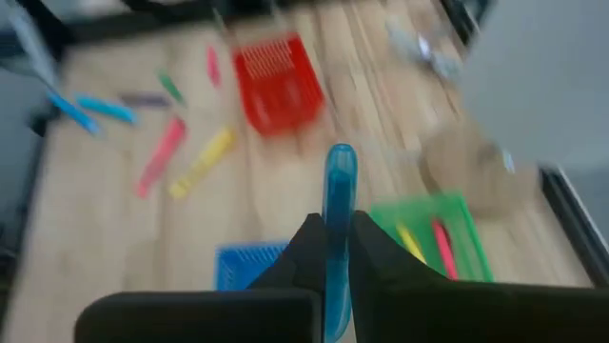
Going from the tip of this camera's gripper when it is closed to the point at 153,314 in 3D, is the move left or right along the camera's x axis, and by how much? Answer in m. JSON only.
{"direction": "left", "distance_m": 0.027}

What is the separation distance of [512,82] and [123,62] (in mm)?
625

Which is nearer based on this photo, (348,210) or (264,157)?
(348,210)

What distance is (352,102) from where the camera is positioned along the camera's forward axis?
0.498m

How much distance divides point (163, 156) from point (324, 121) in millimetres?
260

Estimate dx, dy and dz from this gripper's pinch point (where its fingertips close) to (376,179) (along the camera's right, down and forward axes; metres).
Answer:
(0.096, -0.010, 0.329)

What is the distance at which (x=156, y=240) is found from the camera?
0.428 metres

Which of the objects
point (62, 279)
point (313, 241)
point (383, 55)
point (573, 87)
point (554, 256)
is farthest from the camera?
point (383, 55)

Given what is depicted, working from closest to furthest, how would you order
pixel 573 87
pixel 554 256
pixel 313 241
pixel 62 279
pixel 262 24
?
pixel 313 241
pixel 573 87
pixel 554 256
pixel 62 279
pixel 262 24

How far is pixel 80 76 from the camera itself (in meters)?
0.574

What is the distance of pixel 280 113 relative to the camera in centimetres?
49.8

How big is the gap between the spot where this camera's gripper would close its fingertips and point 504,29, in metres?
0.216

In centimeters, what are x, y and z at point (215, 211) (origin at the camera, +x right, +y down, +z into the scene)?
(-12.2, 5.3, 43.9)

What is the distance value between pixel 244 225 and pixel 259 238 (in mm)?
29

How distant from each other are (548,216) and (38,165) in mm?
759

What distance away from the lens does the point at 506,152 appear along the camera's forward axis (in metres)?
0.262

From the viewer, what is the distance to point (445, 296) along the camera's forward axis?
0.040m

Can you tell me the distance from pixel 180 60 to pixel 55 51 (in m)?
0.245

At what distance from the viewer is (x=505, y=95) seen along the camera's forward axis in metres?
0.232

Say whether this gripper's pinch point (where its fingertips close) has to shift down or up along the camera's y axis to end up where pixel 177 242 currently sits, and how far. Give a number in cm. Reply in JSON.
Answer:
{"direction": "down", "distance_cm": 7.7}

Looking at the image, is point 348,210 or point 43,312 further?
point 43,312

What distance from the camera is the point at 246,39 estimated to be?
0.578 m

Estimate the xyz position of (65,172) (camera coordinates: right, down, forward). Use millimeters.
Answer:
(-377, -1, 487)

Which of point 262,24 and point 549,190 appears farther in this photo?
point 262,24

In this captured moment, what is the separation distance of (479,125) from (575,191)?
24.4 cm

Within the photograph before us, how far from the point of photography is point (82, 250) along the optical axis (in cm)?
43.1

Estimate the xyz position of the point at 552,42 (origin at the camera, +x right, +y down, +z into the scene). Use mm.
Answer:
(152, -79, 184)
